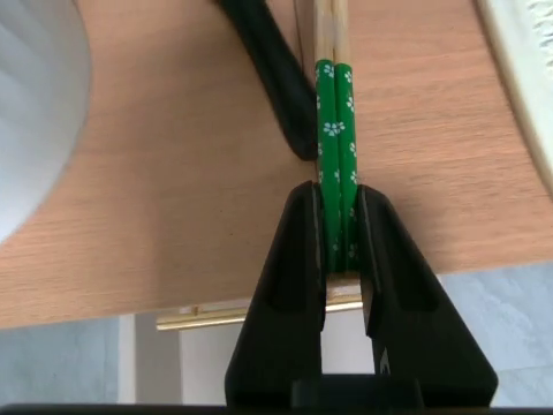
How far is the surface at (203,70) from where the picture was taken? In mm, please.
It's roughly 185 mm from the lens.

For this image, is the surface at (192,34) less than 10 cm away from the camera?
no

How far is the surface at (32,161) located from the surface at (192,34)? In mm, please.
My estimate is 95 mm.

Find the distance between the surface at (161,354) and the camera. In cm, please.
About 49.1 cm from the camera.

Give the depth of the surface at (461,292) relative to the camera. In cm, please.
That's 89.5 cm.

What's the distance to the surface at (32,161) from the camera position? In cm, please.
Roughly 16.1 cm.

